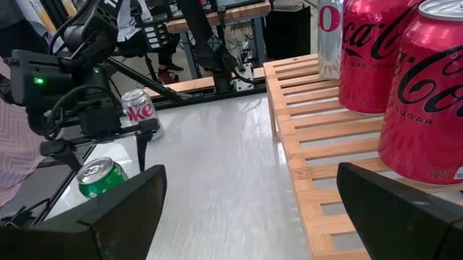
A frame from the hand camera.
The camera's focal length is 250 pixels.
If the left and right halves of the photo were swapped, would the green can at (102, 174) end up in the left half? no
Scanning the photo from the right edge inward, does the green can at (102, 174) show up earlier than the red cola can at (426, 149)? no
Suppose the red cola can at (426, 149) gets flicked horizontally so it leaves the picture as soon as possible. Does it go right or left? right
